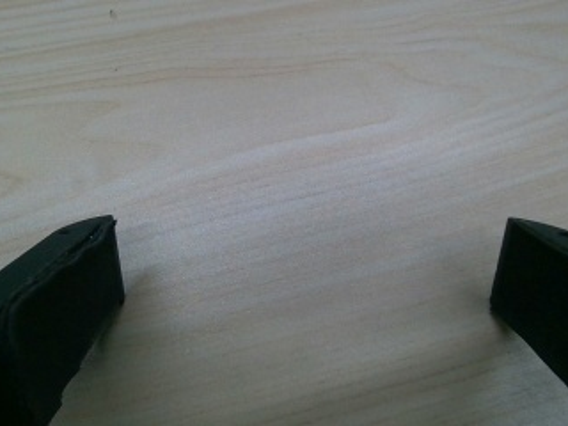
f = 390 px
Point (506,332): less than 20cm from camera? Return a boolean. True
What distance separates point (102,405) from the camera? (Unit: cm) Around 8.6cm.
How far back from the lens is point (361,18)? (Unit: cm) Roughly 14.5cm from the viewpoint.
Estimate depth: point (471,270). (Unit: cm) Maybe 10.2cm.
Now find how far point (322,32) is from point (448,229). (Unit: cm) Roughly 8.5cm.
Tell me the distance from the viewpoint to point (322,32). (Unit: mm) Roughly 141mm.
